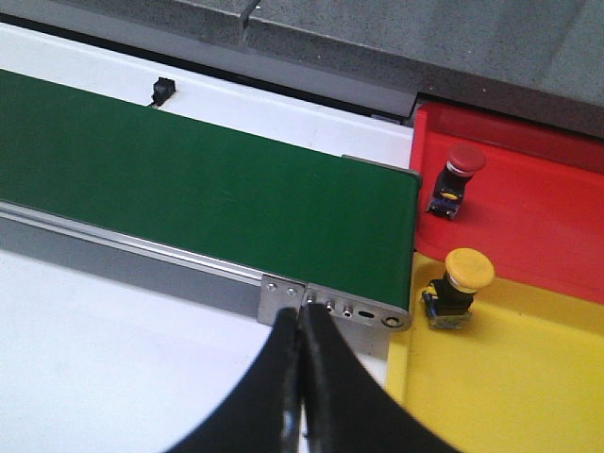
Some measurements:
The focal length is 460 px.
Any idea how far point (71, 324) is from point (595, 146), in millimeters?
587 millimeters
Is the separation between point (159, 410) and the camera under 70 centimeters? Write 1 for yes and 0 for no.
1
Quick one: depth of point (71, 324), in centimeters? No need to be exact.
37 centimeters
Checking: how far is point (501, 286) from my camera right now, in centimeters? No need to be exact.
42 centimeters
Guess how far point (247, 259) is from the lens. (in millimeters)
351 millimeters
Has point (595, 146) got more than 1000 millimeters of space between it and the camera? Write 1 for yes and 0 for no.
0
